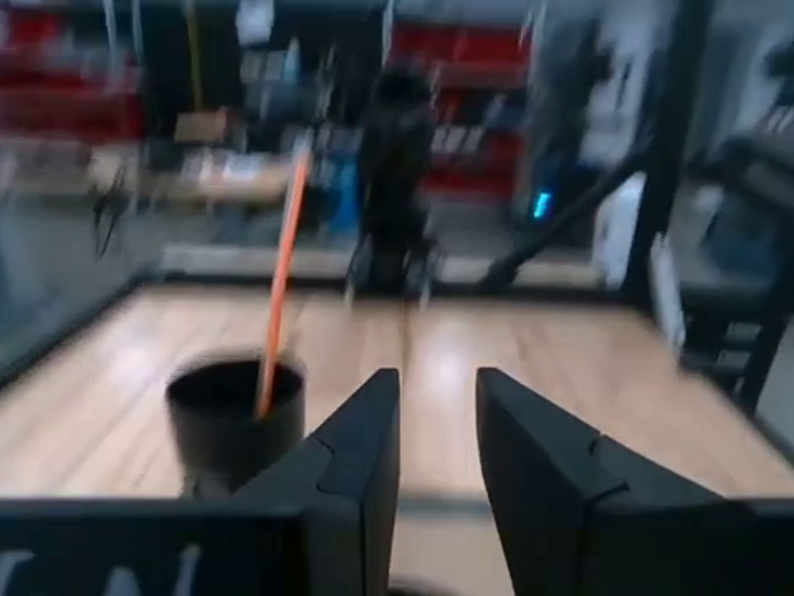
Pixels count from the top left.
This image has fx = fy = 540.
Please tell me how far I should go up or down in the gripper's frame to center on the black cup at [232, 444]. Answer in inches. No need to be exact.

Down: 4 inches

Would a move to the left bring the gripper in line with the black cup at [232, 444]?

Yep

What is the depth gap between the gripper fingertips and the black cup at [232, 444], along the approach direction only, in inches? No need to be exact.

Approx. 5 inches

